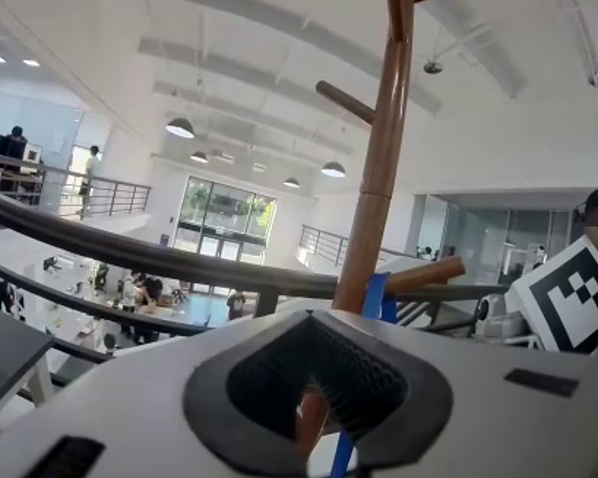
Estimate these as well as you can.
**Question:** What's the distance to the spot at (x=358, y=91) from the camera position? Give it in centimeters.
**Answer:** Approximately 348.2 cm.

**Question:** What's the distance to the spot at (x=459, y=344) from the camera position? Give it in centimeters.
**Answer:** Approximately 6.7 cm.

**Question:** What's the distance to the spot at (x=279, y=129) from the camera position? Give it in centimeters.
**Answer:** Approximately 492.9 cm.

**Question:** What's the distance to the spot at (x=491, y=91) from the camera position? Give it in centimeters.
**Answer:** Approximately 223.5 cm.

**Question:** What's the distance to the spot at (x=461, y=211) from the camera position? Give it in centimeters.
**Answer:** Approximately 464.9 cm.

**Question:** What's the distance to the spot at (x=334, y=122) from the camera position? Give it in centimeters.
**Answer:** Approximately 457.2 cm.

